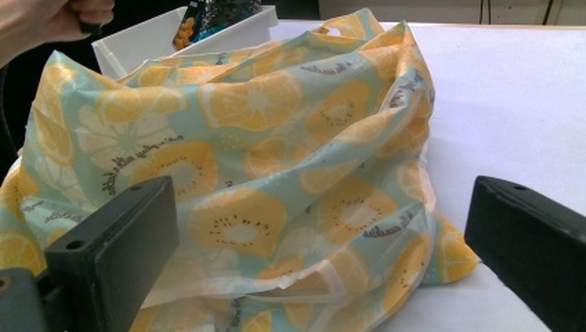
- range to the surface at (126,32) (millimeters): 539
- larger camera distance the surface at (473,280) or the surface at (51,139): surface at (473,280)
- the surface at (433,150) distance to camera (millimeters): 253
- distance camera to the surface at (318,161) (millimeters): 135
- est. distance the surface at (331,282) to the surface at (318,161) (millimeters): 60
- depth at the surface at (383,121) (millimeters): 147
